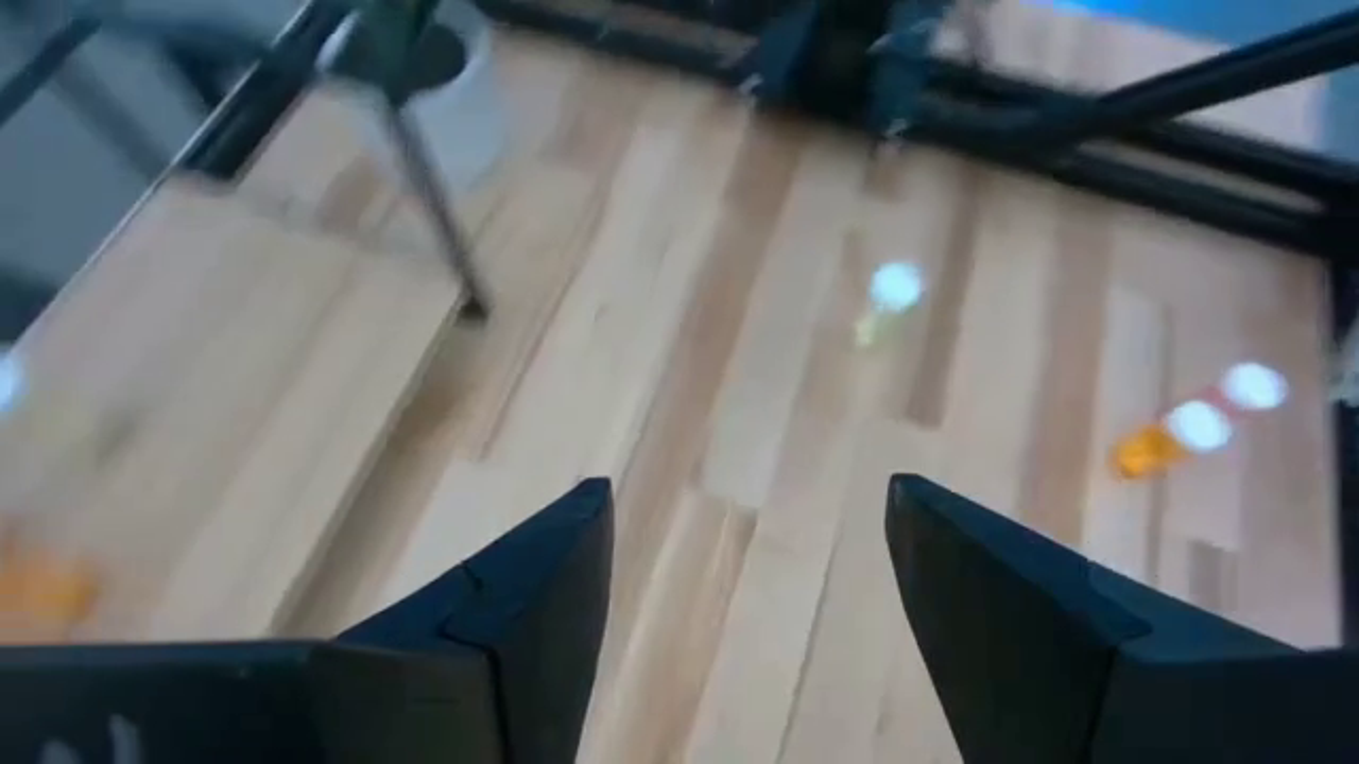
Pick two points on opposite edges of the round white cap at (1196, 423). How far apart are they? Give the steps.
Physical size ≈ 2.9 cm
Endpoints: (1178, 405), (1220, 447)
Apparent size = √((1220 - 1178)² + (447 - 405)²) = 59 px
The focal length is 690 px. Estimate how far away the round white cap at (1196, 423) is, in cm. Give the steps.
Depth = focal length · physical size / apparent size = 690 · 2.9 / 59 = 33.9 cm
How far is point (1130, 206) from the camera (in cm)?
48.5
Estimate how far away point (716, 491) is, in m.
0.392
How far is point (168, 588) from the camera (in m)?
0.315
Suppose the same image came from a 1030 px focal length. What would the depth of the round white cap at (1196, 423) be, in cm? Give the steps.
Depth = focal length · physical size / apparent size = 1030 · 2.9 / 59 = 50.6 cm
